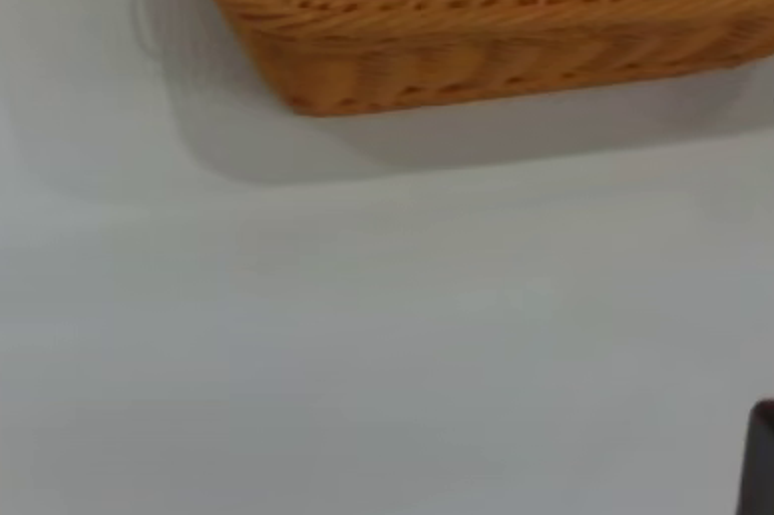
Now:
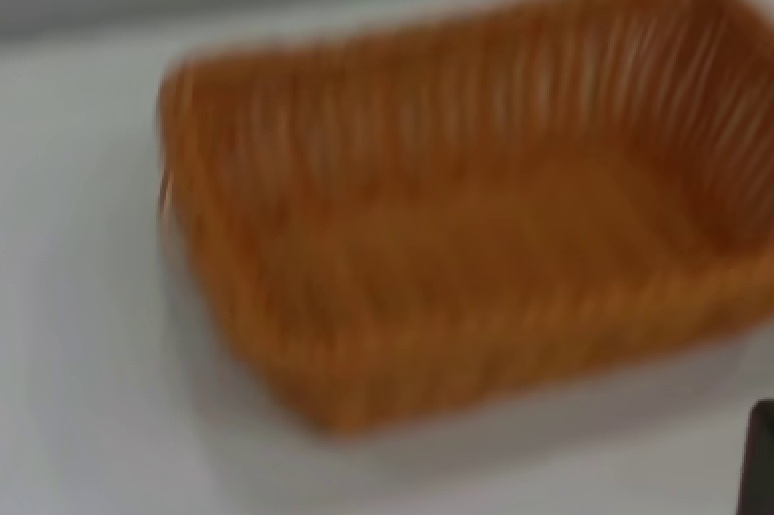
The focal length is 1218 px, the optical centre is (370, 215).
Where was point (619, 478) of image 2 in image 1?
[597, 193]
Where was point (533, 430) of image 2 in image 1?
[516, 136]
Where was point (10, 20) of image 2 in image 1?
out of view
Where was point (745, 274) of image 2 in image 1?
out of view
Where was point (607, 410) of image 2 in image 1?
[595, 125]
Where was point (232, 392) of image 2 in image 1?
[206, 58]
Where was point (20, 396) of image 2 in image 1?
out of view
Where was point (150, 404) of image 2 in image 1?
[118, 60]
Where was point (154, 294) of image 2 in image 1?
out of view
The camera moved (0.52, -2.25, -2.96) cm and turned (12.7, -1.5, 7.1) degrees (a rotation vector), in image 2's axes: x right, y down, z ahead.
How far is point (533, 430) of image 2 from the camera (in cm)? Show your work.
In image 1: (516, 136)
Lens distortion: small
Corrected for the turn = (516, 136) rotated by (-12.7, 1.5, -7.1) degrees = (556, 387)
Disparity in y = 387 − 430 = -43 px
Pixels from centre = 387 − 215 = 172 px
Depth = (focal length × move down − pixels from centre × move ahead) ÷ disparity = (1218 × (-2.25) − 172 × (-2.96)) ÷ (-43) = (-2740.5 − (-509.12)) ÷ (-43) = -2231.38 ÷ (-43) = 51.9 cm
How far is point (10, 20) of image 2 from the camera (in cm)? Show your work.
In image 1: out of view, so can't triangulate
Estimated depth ≈ 75.3 cm
